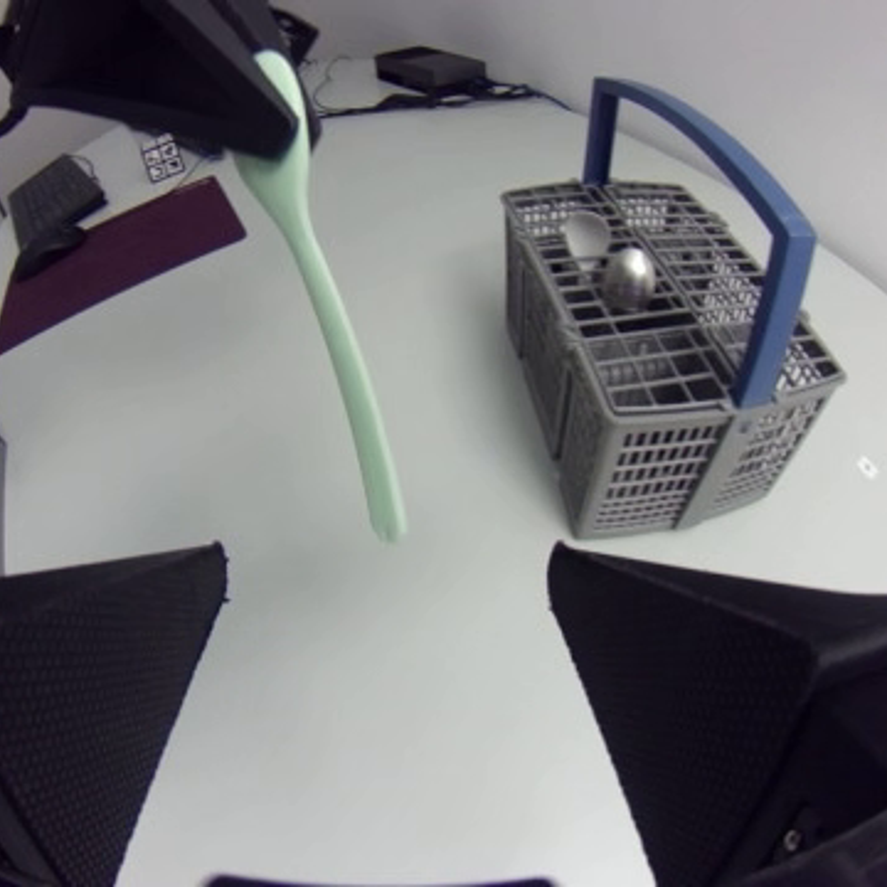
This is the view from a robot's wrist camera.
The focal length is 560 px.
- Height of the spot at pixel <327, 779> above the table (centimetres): 0
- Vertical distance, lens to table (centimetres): 30
